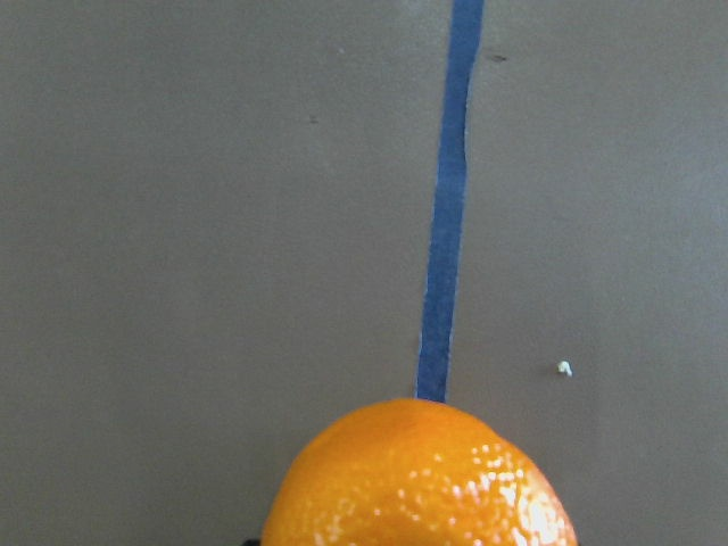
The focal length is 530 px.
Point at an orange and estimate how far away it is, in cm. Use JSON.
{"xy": [403, 472], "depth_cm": 11.5}
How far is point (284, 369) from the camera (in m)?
0.162
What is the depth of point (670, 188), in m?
0.170
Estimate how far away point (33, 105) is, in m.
0.165
